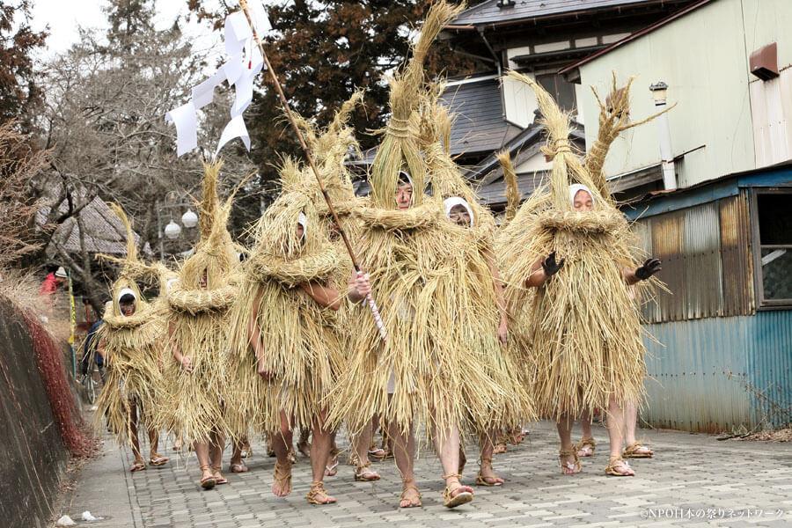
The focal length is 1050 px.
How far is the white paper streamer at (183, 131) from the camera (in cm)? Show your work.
Edges: (177, 107), (192, 150)
Physical span ≈ 32.7 cm
Apparent span = √((192 − 177)² + (150 − 107)²) = 46 px
Depth = focal length × physical span ÷ apparent span = 1050 × 32.7 ÷ 46 = 746.4 cm
